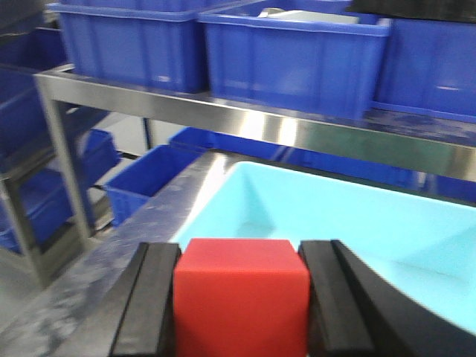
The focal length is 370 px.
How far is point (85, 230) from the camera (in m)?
1.20
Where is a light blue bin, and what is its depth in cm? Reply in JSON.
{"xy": [417, 241], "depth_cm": 41.7}
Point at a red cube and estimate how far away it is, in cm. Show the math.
Position in the image: (242, 289)
Endpoints: (174, 297), (309, 297)
Size in the image = 309 − 174 = 135 px
Actual size ≈ 3.4 cm
Depth = focal length × actual size ÷ size in the image = 370 × 3.4 ÷ 135 = 9.3 cm
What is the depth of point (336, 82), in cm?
66.3
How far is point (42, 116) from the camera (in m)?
1.19
